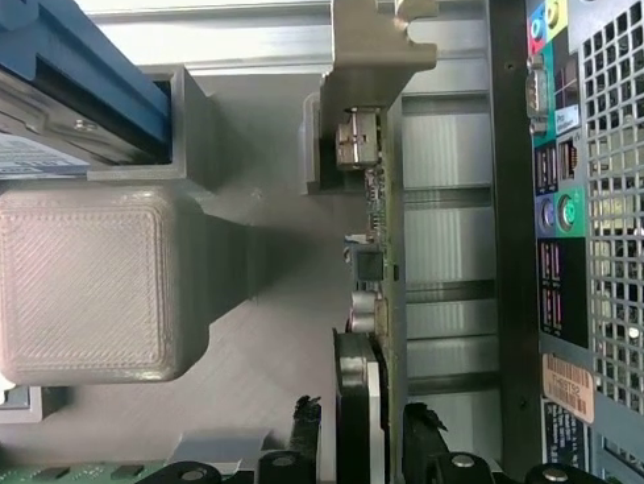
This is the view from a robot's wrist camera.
[request] How much farther from the viewer is pixel x=427, y=216 than pixel x=624, y=63?
[reply] 77 mm.
[request] Depth ordering question: pixel x=494, y=260 in front of pixel x=186, y=243 relative to the camera? (Y/N)
[reply] N.
[request] Which has the larger depth value, pixel x=460, y=443 or pixel x=354, y=384?
[reply] Pixel x=460, y=443.
